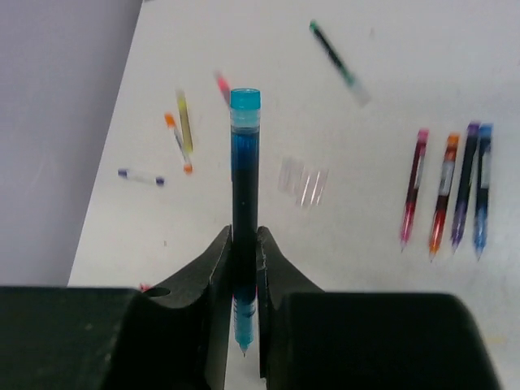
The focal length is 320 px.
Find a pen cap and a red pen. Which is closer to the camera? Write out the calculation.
Pen cap: pixel (244, 103), depth: about 10.5 cm
Red pen: pixel (419, 153), depth: about 31.6 cm
Comparison: 10.5 < 31.6
Closer to the camera: pen cap
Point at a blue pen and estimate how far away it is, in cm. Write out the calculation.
Location: (486, 129)
Edges: (479, 257), (486, 124)
Apparent size = sqrt((486 - 479)^2 + (257 - 124)^2) = 133 px
Real size: about 12.3 cm
Depth = focal length * real size / apparent size = 320 * 12.3 / 133 = 29.6 cm
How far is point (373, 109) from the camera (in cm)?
35.6
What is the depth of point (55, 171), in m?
0.634
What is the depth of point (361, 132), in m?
0.359
